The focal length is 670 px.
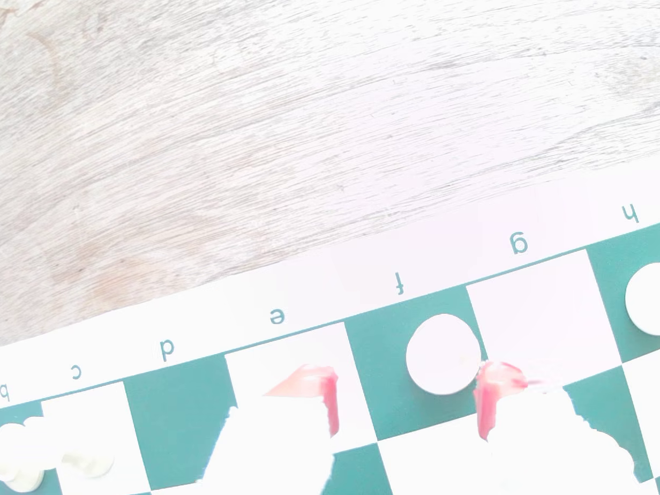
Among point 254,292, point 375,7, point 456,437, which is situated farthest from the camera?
point 375,7

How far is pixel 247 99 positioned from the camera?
0.724 feet

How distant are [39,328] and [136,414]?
2.02 inches

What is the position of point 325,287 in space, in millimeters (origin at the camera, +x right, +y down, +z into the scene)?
(-1, 12, 197)

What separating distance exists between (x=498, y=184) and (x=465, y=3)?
7.1cm

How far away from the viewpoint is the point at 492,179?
7.85 inches

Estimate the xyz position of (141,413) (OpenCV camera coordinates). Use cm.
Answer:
(-6.2, 5.2, 19.6)

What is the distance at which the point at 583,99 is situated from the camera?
0.202 metres

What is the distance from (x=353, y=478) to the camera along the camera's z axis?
180 mm

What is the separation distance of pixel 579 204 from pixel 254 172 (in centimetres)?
10.4

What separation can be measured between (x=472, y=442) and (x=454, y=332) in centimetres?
3.3

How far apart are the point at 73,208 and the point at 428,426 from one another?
0.471 feet

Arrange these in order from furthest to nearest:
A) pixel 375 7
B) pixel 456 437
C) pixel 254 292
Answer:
pixel 375 7
pixel 254 292
pixel 456 437

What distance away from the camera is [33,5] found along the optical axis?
258 millimetres

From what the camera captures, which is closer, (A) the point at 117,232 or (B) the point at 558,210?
(B) the point at 558,210

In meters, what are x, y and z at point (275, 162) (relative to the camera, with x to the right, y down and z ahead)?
(-0.018, -0.027, 0.212)

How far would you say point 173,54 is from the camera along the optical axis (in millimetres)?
232

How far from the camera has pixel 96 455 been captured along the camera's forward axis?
187mm

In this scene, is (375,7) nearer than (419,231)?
No

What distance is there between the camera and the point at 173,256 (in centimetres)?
20.9

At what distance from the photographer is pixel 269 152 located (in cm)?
21.4

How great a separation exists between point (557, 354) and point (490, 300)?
26mm

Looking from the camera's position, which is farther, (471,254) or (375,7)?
(375,7)
